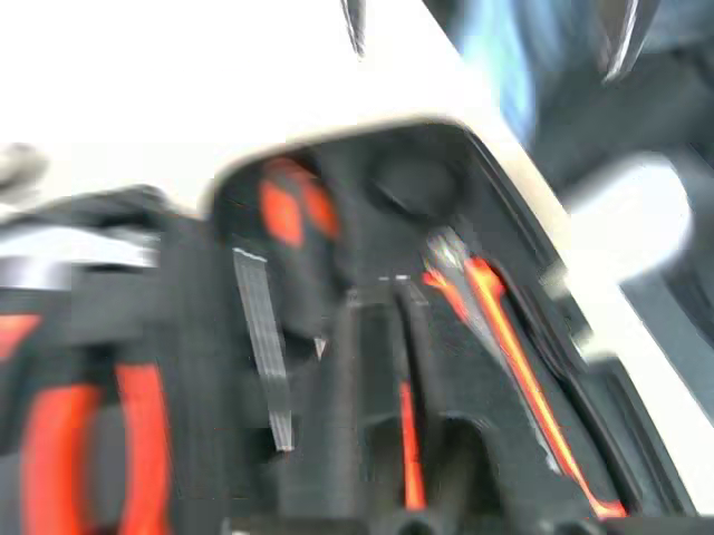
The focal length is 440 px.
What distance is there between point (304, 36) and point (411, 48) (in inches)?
2.86

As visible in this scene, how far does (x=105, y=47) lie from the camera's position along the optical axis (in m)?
0.300

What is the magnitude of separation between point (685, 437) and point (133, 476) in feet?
0.659

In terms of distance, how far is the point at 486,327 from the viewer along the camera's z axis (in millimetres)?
168

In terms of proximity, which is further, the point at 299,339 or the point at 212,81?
the point at 212,81

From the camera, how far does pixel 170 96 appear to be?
0.897 feet

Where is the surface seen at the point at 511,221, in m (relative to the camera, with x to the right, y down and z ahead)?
(0.065, -0.020, 0.186)

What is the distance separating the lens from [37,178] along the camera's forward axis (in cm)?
24.8

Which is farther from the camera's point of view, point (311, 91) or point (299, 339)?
point (311, 91)

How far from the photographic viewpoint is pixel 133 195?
20.9cm

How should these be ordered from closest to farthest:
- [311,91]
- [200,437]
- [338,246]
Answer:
[200,437], [338,246], [311,91]

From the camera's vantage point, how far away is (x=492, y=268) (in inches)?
7.00

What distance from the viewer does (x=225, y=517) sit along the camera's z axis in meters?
0.135

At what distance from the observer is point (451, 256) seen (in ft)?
0.608

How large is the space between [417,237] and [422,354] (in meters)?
0.129

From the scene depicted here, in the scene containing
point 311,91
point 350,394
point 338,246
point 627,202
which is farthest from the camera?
point 627,202

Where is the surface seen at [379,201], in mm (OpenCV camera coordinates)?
(10, -31, 201)

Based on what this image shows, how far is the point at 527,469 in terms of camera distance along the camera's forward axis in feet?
0.186

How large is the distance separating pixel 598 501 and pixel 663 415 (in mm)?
55

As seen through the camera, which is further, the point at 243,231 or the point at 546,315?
the point at 243,231

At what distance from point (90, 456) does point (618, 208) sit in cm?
39.0

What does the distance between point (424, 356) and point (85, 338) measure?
165 mm

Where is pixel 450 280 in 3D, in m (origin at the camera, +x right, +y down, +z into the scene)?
(0.038, 0.004, 0.180)
